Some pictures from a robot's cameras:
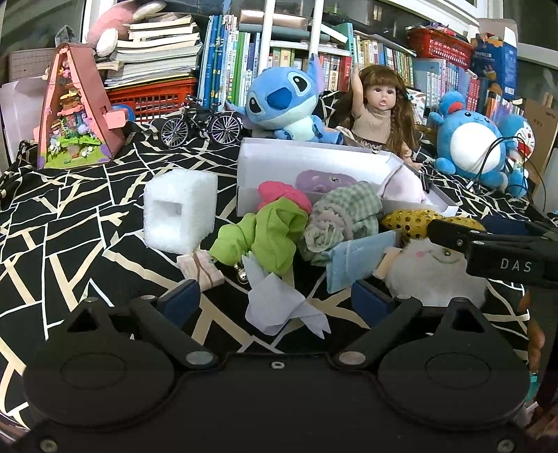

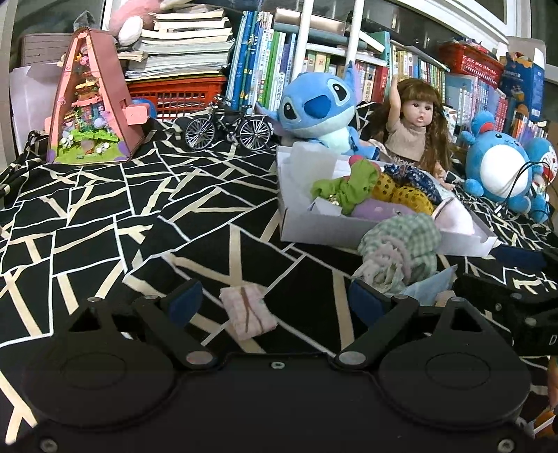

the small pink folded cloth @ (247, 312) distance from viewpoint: 16cm
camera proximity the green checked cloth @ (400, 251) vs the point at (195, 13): the green checked cloth @ (400, 251)
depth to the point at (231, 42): 41cm
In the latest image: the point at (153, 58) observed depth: 41cm
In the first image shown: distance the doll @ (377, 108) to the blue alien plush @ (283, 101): 22cm
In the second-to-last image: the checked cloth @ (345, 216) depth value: 23cm
